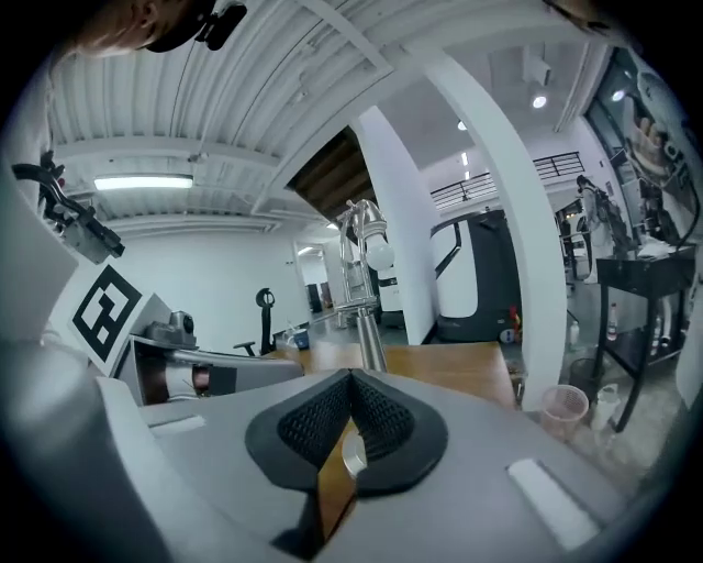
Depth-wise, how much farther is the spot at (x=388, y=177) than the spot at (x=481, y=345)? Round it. about 101 cm
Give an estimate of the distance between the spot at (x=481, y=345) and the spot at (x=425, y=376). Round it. about 23 cm
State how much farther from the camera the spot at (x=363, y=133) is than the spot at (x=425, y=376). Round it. about 92 cm
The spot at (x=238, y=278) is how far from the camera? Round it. about 308 cm
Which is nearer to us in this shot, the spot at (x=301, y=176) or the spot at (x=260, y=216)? the spot at (x=301, y=176)
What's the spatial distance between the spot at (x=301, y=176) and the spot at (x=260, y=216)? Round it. about 151 cm
